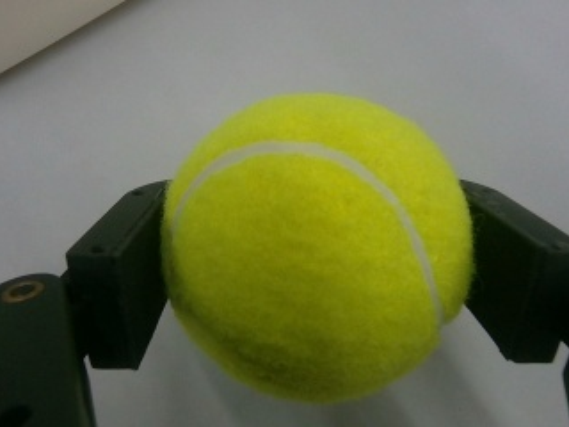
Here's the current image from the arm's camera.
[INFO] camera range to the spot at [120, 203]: 87 millimeters
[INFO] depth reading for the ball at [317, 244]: 67 millimeters
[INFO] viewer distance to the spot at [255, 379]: 74 millimeters
